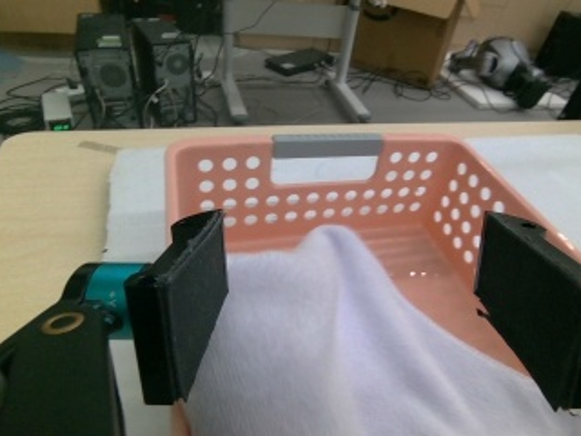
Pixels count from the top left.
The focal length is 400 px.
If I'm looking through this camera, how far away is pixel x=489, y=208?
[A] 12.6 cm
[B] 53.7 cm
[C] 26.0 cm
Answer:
[C] 26.0 cm
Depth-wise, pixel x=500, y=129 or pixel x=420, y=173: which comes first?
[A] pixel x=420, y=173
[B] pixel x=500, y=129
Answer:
[A] pixel x=420, y=173
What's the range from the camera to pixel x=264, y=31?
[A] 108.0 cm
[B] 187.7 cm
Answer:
[B] 187.7 cm
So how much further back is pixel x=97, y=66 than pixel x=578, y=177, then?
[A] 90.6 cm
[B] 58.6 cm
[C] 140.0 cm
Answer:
[A] 90.6 cm
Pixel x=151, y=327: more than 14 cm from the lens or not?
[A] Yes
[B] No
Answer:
[B] No
